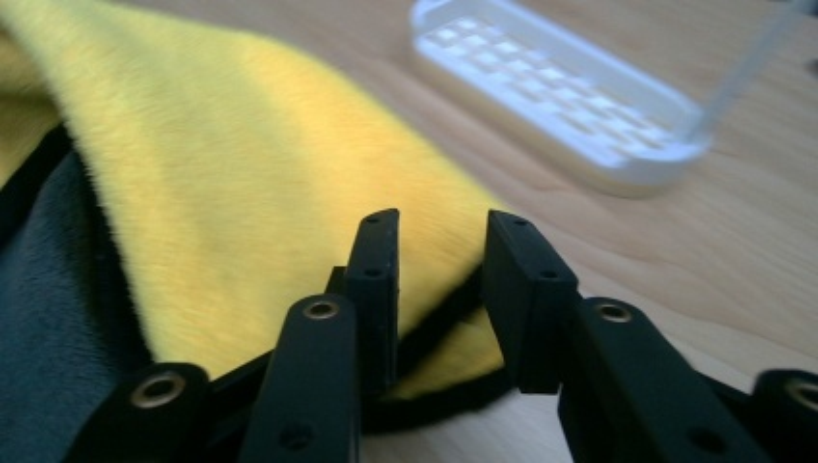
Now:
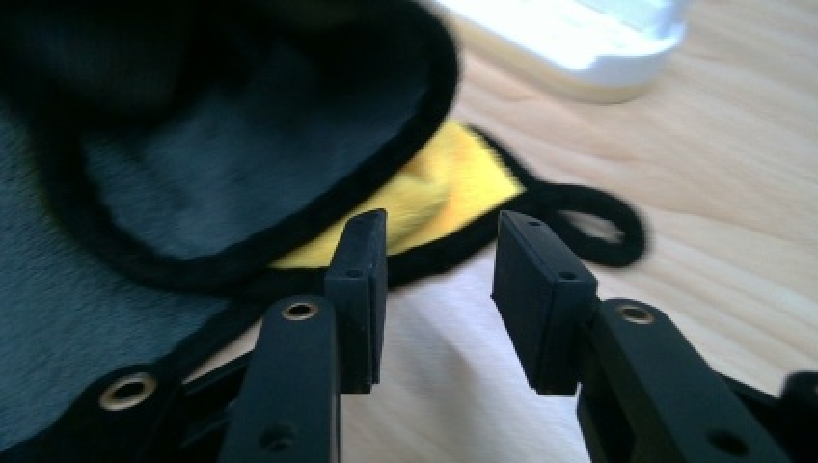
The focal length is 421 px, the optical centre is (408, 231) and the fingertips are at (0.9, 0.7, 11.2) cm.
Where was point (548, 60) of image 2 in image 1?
[580, 155]
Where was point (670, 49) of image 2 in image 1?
[695, 155]
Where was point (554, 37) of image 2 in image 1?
[585, 130]
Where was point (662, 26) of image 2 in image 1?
[688, 132]
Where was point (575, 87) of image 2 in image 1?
[605, 182]
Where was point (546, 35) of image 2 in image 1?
[578, 128]
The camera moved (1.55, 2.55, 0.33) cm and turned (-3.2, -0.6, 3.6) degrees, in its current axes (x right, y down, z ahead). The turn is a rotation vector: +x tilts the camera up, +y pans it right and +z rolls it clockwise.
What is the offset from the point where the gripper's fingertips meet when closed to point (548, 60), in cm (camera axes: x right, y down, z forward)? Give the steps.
Same point in image 1: (580, 155)
Lens distortion: small
Without the rotation = (580, 155) rotated by (3.2, 0.6, -3.6) degrees = (581, 119)
Parallax in y = 119 − 60 = 59 px
Pixels from centre = 119 − 231 = -112 px
Depth = (focal length × move down − pixels from centre × move ahead) ÷ parallax = (421 × 2.55 − (-112) × 0.33) ÷ 59 = (1073.55 − (-36.96)) ÷ 59 = 1110.51 ÷ 59 = 18.8 cm
Right of the camera = (x − centre x) × depth ÷ focal length = (548 − 408) × 18.8 ÷ 421 = 6.3 cm
Down from the camera = (y − centre y) × depth ÷ focal length = (60 − 231) × 18.8 ÷ 421 = -7.6 cm
Offset = (right, down, depth) − fingertips = (6.3, -7.6, 18.8) − (0.9, 0.7, 11.2) = (5.4, -8.3, 7.6) cm
Between the fingers? no
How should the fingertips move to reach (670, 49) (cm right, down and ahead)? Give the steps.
Same point in image 1: (695, 155)
Lens distortion: small
Without the rotation = (695, 155) rotated by (3.2, 0.6, -3.6) degrees = (699, 111)
Parallax in y = 111 − 49 = 62 px
Pixels from centre = 111 − 231 = -120 px
Depth = (focal length × move down − pixels from centre × move ahead) ÷ parallax = (421 × 2.55 − (-120) × 0.33) ÷ 62 = (1073.55 − (-39.6)) ÷ 62 = 1113.15 ÷ 62 = 18.0 cm
Right of the camera ≈ 11.4 cm
Down from the camera ≈ -7.8 cm
Offset = (right, down, depth) − fingertips = (11.4, -7.8, 18.0) − (0.9, 0.7, 11.2) = (10.5, -8.5, 6.8) cm
Between the fingers? no
